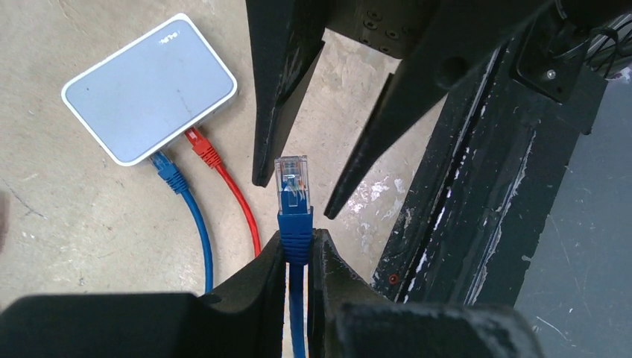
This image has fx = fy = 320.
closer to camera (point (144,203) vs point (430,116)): point (144,203)
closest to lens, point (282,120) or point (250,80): point (282,120)
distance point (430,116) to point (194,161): 8.5 in
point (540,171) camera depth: 12.6 in
